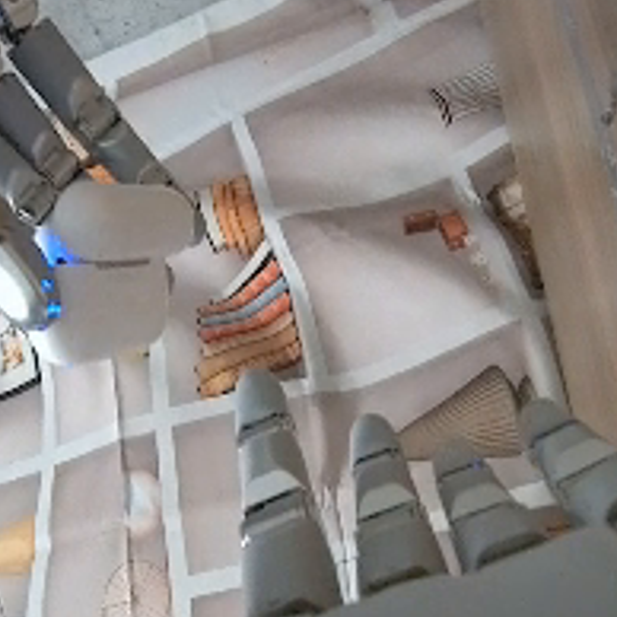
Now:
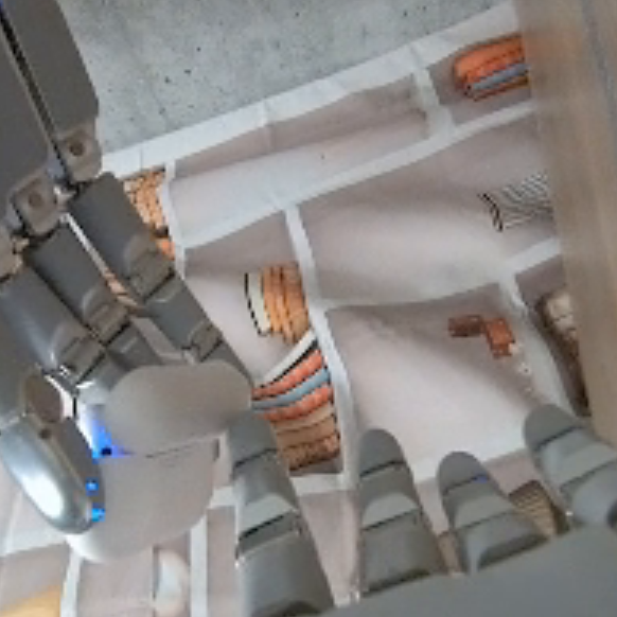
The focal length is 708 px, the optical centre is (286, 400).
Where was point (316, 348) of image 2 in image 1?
[272, 258]
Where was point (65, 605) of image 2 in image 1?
[39, 533]
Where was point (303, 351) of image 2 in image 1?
[259, 263]
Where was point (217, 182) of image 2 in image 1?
[161, 99]
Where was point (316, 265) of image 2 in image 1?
[267, 175]
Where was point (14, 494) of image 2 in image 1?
out of view
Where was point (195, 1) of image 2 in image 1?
out of view
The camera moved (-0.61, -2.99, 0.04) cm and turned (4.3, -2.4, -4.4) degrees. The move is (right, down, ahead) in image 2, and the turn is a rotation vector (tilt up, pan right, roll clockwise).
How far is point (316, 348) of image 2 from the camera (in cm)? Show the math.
In image 1: (272, 258)
Lens distortion: small, but non-square pixels can throw off triangulation
Depth ≈ 75.6 cm
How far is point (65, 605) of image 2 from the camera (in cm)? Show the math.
In image 1: (39, 533)
Lens distortion: small, but non-square pixels can throw off triangulation
Depth ≈ 68.7 cm
